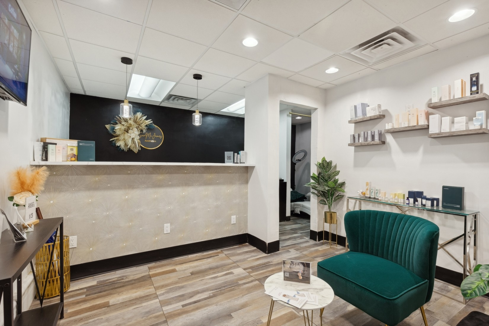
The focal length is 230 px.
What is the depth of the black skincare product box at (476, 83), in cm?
235.0
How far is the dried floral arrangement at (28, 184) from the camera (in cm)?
156.3
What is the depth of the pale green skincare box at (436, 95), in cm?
262.7
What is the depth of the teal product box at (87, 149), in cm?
257.0
